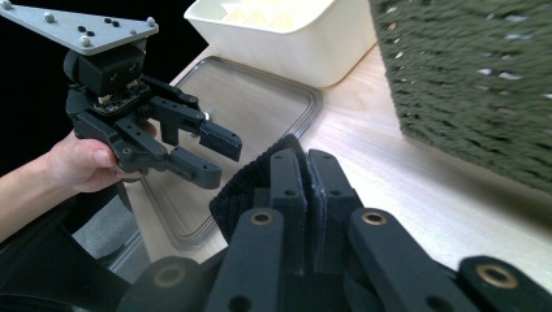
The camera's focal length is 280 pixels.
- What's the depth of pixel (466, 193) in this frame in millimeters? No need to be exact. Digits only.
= 172
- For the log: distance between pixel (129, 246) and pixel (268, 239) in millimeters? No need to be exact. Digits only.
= 1512
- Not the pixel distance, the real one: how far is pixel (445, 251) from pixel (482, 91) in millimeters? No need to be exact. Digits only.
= 89
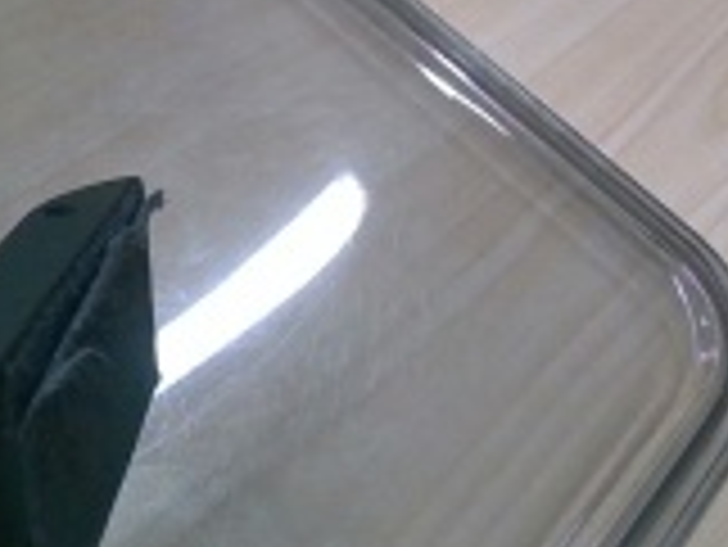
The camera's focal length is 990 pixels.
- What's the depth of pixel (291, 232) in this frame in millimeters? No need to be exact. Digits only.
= 178
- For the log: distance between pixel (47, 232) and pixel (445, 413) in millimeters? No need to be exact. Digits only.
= 94
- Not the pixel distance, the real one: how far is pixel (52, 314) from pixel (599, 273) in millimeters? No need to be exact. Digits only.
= 135
